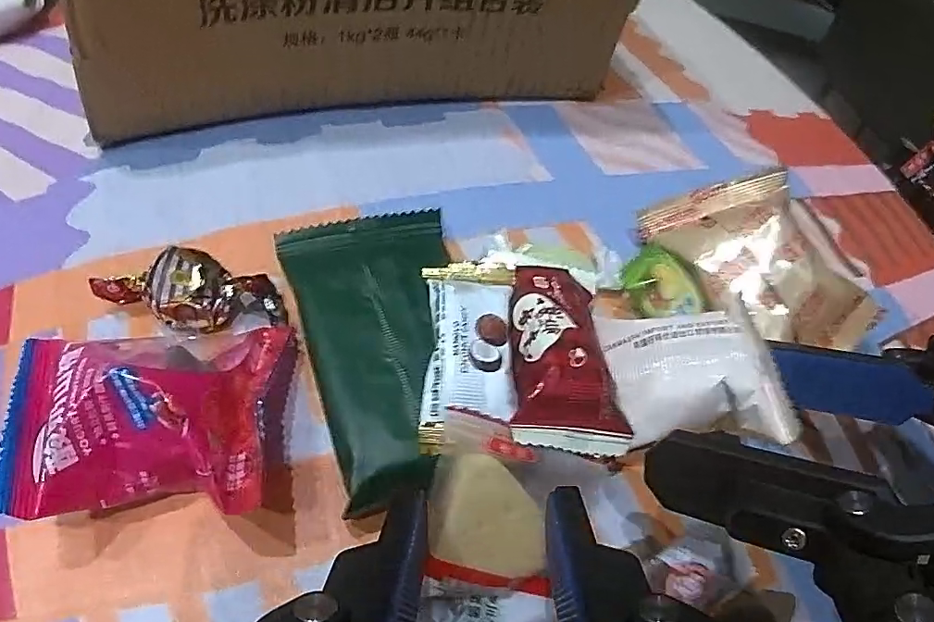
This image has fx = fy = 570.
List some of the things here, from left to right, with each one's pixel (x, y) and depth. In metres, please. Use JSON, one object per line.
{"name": "brown wrapped candy", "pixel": [185, 288], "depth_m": 0.139}
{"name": "green snack packet", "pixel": [359, 288], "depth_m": 0.158}
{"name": "white snack packet", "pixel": [468, 367], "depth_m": 0.141}
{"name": "dark red candy packet", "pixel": [565, 387], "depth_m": 0.145}
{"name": "green snack packet", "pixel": [657, 282], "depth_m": 0.177}
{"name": "white snack packet", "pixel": [701, 372], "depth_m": 0.145}
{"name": "gold snack packet", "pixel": [753, 248], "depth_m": 0.175}

